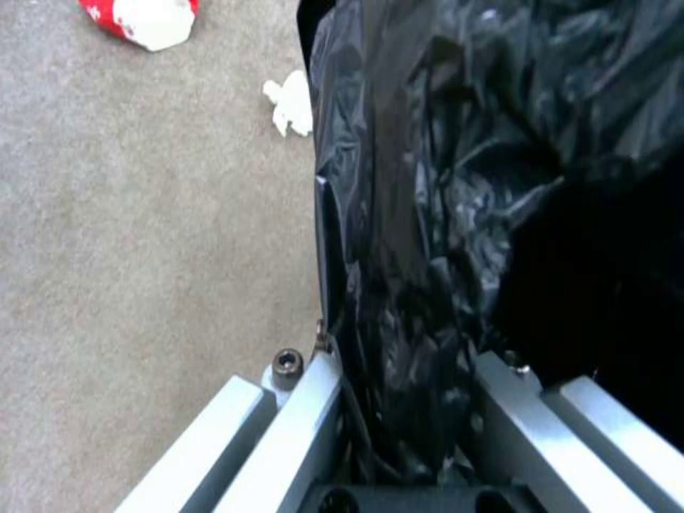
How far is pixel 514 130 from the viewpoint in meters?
0.064

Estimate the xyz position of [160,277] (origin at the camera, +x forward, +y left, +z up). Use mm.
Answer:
(418, 222, -21)

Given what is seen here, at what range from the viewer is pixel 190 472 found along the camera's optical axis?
65mm

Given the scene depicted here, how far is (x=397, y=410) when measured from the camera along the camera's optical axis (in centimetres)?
7.4

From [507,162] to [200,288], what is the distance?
1.374ft

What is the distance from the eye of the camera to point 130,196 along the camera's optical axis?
17.34 inches

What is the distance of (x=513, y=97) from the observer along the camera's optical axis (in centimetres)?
6.3

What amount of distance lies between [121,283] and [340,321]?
0.414 metres

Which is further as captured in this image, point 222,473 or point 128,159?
point 128,159

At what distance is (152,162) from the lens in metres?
0.463

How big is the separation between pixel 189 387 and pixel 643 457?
405 mm

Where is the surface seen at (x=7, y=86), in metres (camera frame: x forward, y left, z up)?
(0.444, 0.436, 0.163)

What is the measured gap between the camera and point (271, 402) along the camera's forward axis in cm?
8.3

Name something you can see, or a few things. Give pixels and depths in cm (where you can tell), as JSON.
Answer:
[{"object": "crinkly black liner", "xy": [428, 214]}, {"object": "white tissue", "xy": [291, 107], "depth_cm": 52.6}]

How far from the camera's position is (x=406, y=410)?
0.240 ft

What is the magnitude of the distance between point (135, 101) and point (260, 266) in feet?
0.841

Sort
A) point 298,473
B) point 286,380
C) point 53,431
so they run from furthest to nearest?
point 53,431, point 286,380, point 298,473

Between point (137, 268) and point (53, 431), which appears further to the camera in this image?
point (137, 268)
